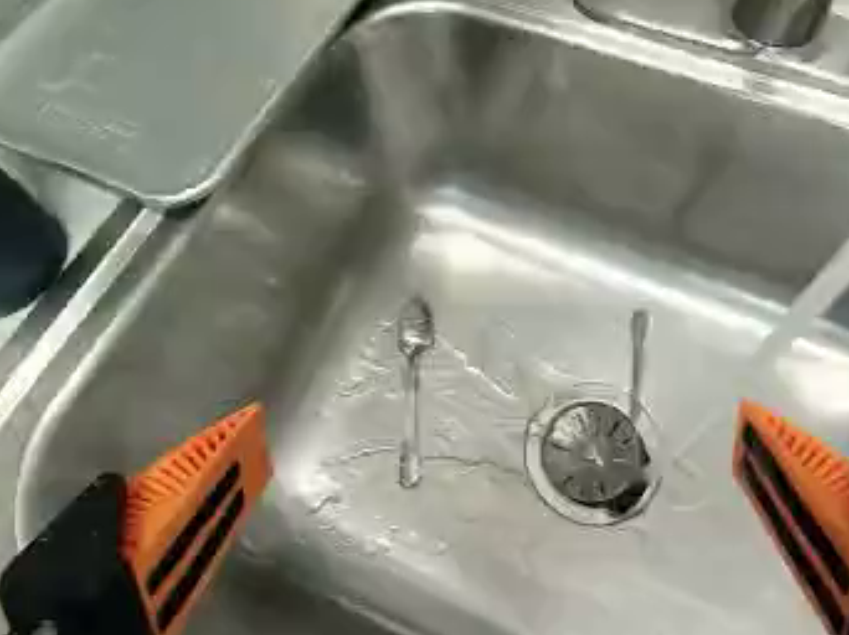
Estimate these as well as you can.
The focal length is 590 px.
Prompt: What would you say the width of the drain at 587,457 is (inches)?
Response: 3.8

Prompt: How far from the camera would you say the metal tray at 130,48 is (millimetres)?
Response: 387

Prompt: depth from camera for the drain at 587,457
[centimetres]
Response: 48.8

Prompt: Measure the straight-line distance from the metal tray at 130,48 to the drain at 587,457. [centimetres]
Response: 44.9

